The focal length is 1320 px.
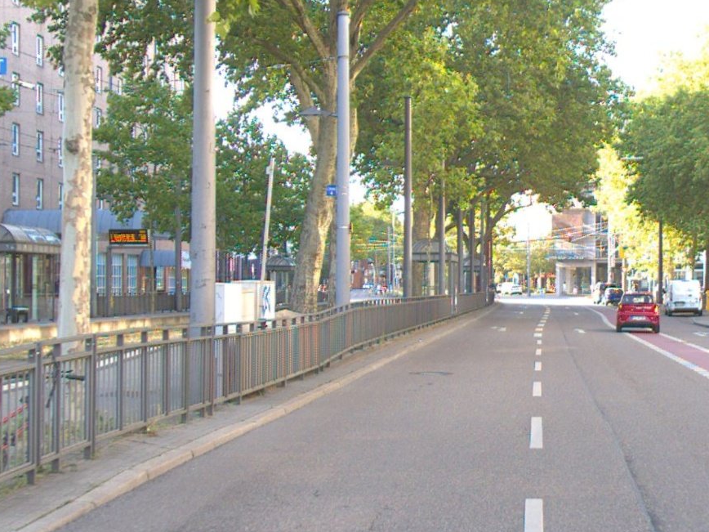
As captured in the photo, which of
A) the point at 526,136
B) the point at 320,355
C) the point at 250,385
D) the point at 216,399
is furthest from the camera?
the point at 526,136

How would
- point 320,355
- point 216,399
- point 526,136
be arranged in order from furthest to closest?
point 526,136 > point 320,355 > point 216,399

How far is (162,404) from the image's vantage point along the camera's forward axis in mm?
12867

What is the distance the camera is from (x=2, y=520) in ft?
28.0

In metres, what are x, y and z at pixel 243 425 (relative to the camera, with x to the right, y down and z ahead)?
(-1.13, 1.55, 13.71)

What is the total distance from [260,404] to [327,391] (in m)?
2.71

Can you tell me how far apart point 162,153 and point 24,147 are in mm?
22611

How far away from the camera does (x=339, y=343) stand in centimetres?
2421

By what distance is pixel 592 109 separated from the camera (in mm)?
59181

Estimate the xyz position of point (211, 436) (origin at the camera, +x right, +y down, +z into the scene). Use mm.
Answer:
(-1333, 1527, 12584)

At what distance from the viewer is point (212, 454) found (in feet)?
38.5

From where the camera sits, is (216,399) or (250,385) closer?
(216,399)

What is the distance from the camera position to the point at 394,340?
104ft

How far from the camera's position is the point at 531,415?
15.4m

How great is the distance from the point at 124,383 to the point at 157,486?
1905mm

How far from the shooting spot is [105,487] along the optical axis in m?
9.76

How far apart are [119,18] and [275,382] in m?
21.5

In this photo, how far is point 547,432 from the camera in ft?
44.3

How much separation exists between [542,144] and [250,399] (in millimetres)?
44757

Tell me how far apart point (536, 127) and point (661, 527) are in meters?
48.3

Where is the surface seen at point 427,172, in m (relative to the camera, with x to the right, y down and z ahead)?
(2.83, -3.47, 50.93)

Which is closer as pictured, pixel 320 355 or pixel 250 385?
pixel 250 385

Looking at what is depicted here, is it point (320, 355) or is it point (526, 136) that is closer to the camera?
point (320, 355)
